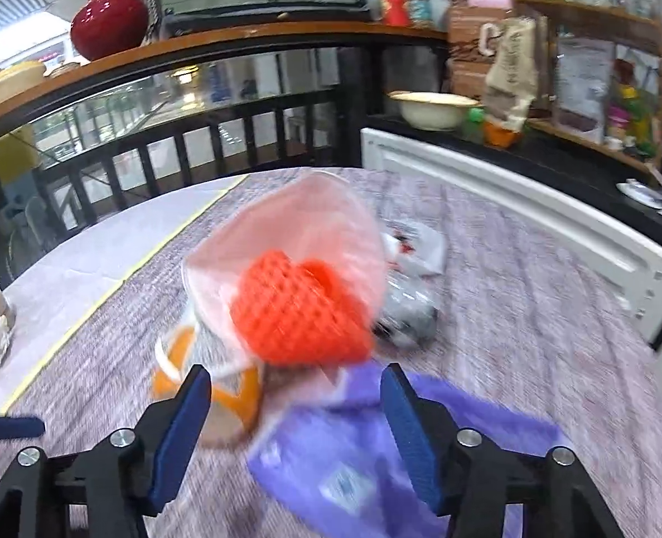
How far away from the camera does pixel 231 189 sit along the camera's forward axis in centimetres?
53.4

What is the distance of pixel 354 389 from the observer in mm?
167

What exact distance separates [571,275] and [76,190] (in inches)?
55.70

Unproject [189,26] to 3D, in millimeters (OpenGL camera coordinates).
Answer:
(-284, 524, -551)

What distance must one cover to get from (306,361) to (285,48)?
110.0 centimetres

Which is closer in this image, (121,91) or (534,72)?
(534,72)

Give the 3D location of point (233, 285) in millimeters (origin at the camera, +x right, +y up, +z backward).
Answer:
(-55, -9, -190)

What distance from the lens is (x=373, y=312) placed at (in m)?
0.19

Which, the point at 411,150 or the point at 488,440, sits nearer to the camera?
the point at 488,440

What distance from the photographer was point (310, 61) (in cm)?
128.2

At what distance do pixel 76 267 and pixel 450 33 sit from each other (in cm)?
100.6

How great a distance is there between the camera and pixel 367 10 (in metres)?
0.77

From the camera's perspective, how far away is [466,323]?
25.8 cm

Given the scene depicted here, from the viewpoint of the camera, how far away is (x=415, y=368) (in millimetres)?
226

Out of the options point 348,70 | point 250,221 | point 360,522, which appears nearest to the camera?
point 360,522

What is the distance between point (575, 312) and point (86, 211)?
1.42 m

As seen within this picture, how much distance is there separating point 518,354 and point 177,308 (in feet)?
0.96

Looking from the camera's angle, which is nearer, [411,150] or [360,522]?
[360,522]

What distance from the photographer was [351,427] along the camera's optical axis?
0.17m

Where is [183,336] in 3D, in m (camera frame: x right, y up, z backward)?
(-0.081, -0.037, -0.174)

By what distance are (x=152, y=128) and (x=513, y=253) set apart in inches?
47.96

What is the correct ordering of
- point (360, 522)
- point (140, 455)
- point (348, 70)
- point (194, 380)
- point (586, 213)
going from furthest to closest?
point (348, 70) > point (586, 213) > point (360, 522) > point (194, 380) > point (140, 455)

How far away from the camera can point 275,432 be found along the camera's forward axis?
0.582ft
